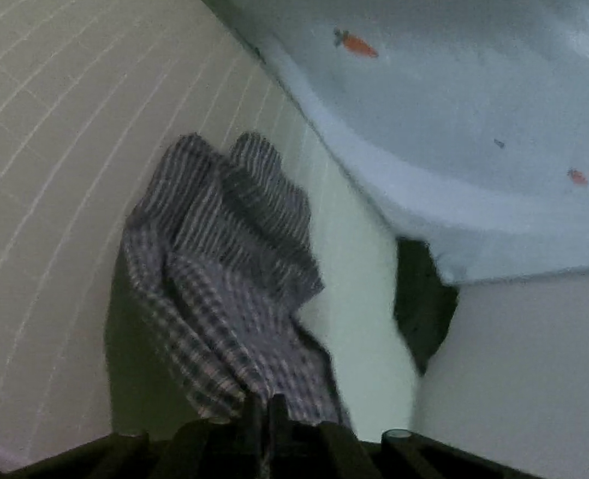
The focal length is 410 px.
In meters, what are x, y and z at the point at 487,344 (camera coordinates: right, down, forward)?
(0.510, 0.262, 0.965)

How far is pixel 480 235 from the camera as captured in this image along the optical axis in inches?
29.46

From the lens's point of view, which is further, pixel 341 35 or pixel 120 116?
pixel 341 35

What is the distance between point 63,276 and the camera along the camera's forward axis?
284 millimetres

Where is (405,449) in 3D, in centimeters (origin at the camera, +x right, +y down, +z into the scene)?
(2.5, 4.6, 8.0)

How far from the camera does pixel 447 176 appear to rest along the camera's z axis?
643mm

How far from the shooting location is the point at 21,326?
243 millimetres

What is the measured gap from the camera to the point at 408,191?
69.6cm

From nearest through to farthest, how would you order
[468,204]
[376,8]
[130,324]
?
[130,324]
[376,8]
[468,204]

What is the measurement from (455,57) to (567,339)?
0.783 m

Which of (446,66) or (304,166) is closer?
(446,66)

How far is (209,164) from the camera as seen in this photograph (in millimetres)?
415

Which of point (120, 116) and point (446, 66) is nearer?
point (120, 116)

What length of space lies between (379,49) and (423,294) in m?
0.582

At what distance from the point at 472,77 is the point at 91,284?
19.85 inches

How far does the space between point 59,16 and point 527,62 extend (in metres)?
0.542

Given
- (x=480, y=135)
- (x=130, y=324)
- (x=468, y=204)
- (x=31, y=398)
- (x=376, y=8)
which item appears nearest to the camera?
(x=31, y=398)

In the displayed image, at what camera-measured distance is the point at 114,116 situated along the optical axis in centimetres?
36.2

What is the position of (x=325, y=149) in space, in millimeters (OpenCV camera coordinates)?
(52, -150, 674)

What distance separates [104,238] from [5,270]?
98 mm

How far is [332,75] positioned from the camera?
1.795 ft

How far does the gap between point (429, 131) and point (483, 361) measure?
660 millimetres

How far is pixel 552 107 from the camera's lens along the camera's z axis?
474mm
